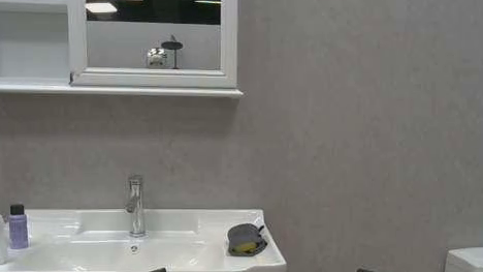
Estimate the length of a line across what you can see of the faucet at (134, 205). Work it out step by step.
Actual size ≈ 19.5 cm
Edges: (133, 175), (136, 236)
Size in pixels = √((136 - 133)² + (236 - 175)²) = 61 px
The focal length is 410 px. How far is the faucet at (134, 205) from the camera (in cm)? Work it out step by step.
Depth = focal length × actual size / size in pixels = 410 × 19.5 / 61 = 131.1 cm
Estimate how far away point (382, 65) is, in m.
1.341
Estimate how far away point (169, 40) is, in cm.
120.4
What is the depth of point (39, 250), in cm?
114.7
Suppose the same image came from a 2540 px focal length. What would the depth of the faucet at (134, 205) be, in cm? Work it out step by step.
Depth = focal length × actual size / size in pixels = 2540 × 19.5 / 61 = 812.0 cm
